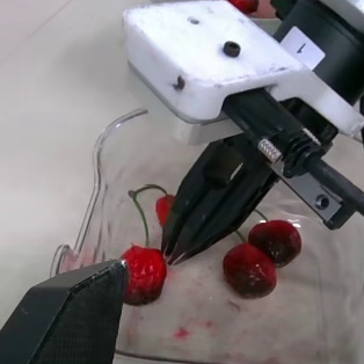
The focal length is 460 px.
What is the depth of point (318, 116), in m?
0.18
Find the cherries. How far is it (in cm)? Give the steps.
Location: (252, 267)
Edge pixels: (229, 252), (269, 292)
Size in pixels = √((269 − 229)² + (292 − 252)²) = 57 px
Actual size ≈ 3.2 cm
Depth = focal length × actual size ÷ size in pixels = 460 × 3.2 ÷ 57 = 25.8 cm
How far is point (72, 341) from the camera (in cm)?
7.1
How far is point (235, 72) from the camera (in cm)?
13.8
